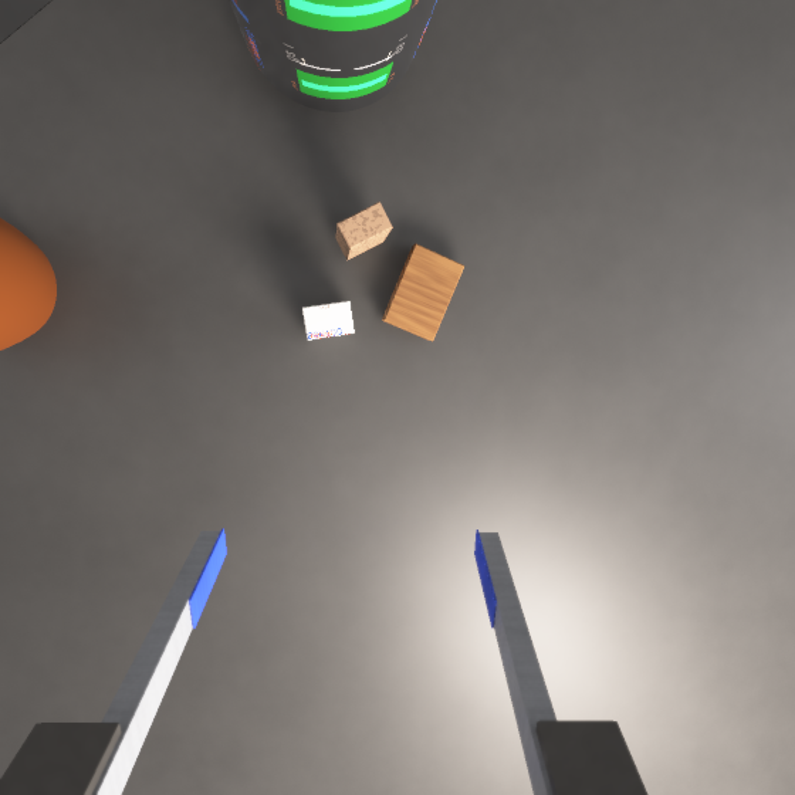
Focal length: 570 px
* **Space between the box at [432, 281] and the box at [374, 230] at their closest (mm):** 20 mm
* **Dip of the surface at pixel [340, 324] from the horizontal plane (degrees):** 0°
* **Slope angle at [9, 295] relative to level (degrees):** 88°
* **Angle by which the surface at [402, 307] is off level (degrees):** 0°
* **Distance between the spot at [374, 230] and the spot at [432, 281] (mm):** 67 mm
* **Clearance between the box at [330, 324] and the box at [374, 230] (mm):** 30 mm
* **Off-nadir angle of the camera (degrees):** 10°
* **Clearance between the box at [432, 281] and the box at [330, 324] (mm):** 23 mm
